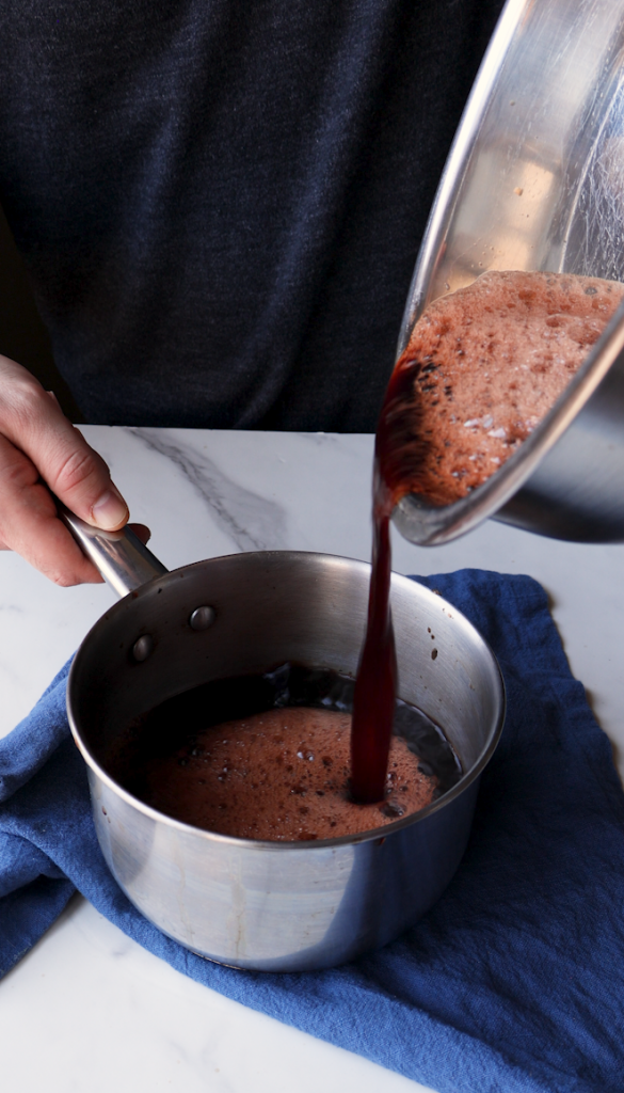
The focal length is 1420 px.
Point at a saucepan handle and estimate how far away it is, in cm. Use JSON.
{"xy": [115, 553], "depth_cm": 56.9}
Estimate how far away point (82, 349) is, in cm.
81.4
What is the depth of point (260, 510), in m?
0.72
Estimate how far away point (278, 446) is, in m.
0.77
